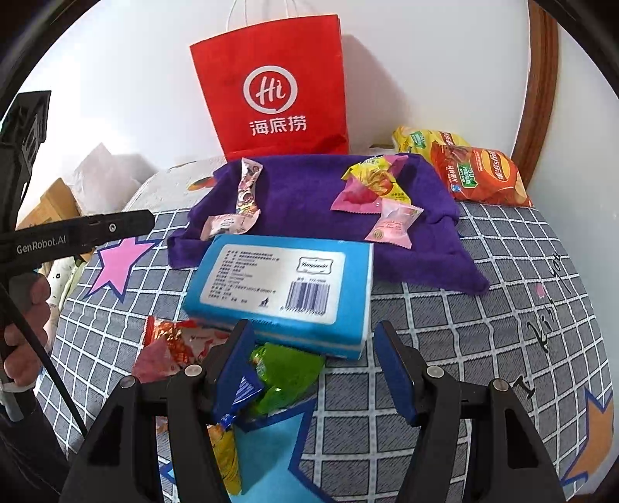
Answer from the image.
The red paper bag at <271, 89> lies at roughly eleven inches from the camera.
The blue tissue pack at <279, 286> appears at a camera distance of seven inches.
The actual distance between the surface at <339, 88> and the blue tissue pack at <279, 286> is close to twelve inches.
